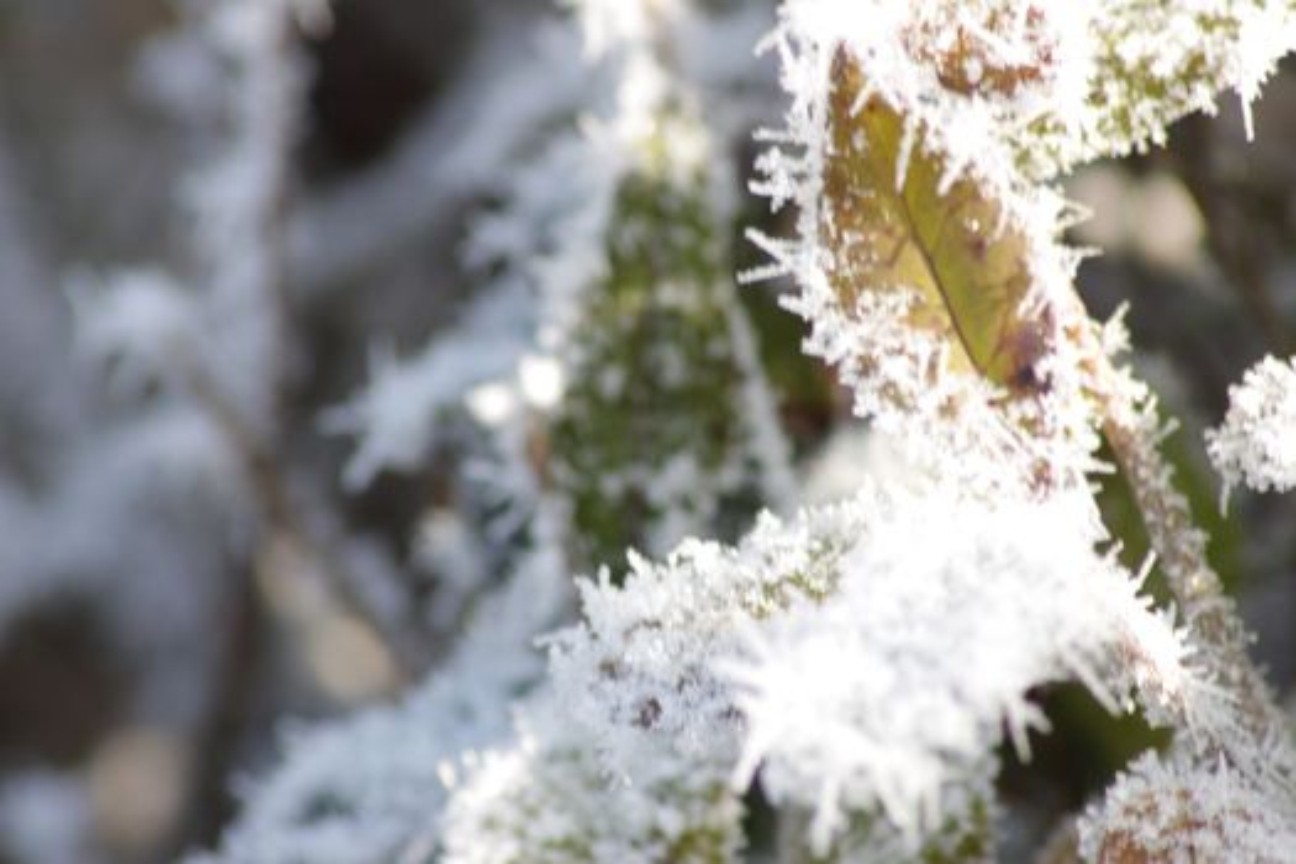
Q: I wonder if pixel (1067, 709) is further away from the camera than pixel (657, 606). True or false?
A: True.
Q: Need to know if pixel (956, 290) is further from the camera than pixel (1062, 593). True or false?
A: True.
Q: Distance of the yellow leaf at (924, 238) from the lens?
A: Roughly 19.0cm.
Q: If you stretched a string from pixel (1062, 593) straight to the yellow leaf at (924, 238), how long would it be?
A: Looks like 3.4cm.
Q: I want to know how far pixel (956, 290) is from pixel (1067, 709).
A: My estimate is 9.2cm.
